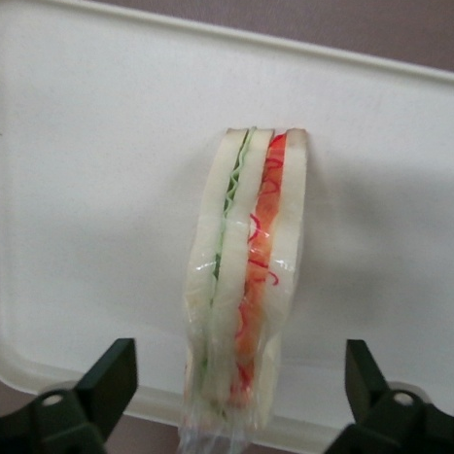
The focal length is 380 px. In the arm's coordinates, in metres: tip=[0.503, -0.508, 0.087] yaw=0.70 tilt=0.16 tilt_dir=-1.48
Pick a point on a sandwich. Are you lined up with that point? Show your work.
Sandwich: pixel (242, 279)
Where the gripper would land: (243, 346)
Gap right in the picture ≈ 0.001 m
Gap up in the picture ≈ 0.034 m
Picture right, in the arm's axes = (cos(yaw), sin(yaw)) = (cos(0.70), sin(0.70)) = (0.765, 0.644)
Picture up, in the arm's axes = (-sin(yaw), cos(yaw)) = (-0.644, 0.765)
Move = gap right * picture right + gap up * picture up = 0.001 * (0.765, 0.644) + 0.034 * (-0.644, 0.765) = (-0.021, 0.027) m
Goal = tip + move = (0.503, -0.508) + (-0.021, 0.027) = (0.482, -0.481) m
Length of the move = sqrt((-0.021)^2 + 0.027^2) = 0.034 m
Lined up (within 0.02 m)? 0.034 >= 0.02, so no
